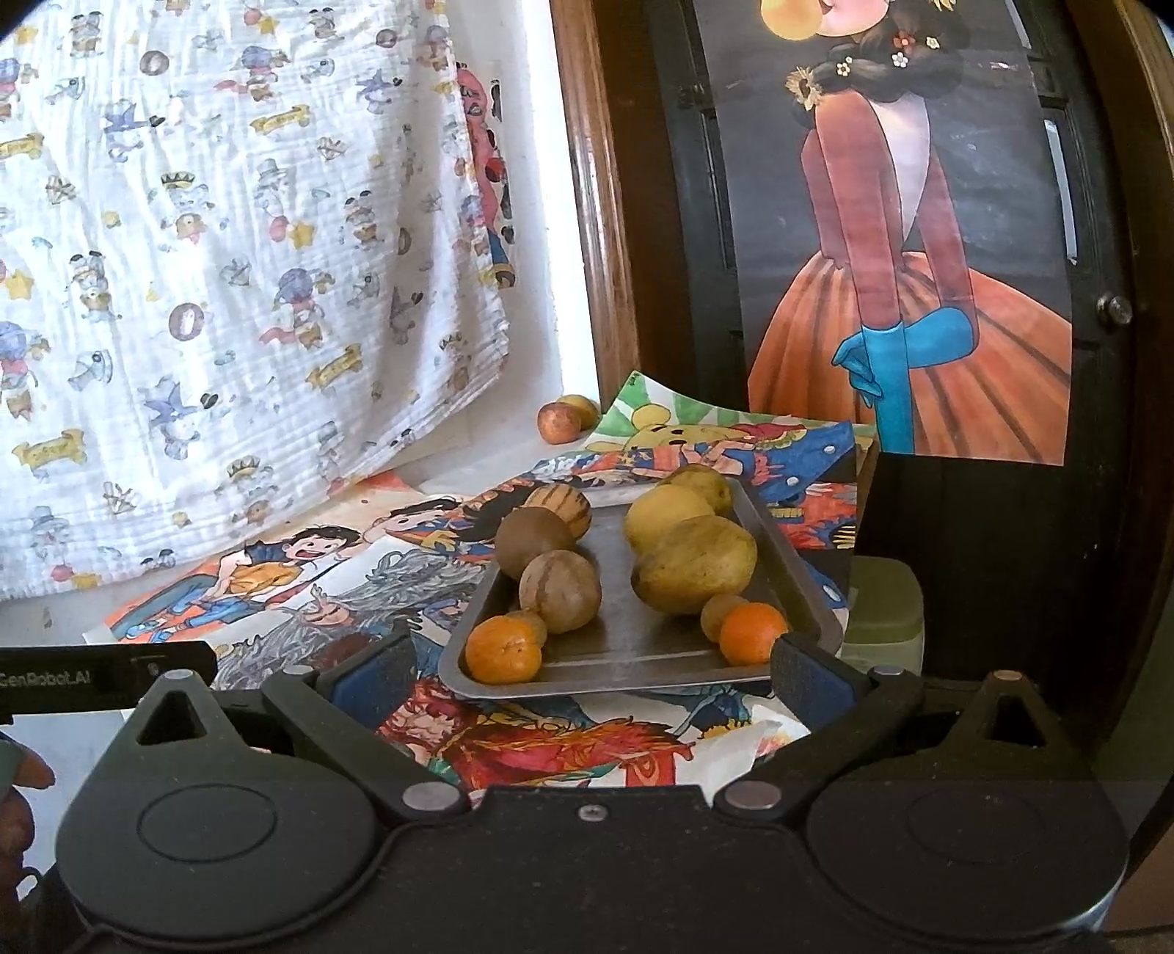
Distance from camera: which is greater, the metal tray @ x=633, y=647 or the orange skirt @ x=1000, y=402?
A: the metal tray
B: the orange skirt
B

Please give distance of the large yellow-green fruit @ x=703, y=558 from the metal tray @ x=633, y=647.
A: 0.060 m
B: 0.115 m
A

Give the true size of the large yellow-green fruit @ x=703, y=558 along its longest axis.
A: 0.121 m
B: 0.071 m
B

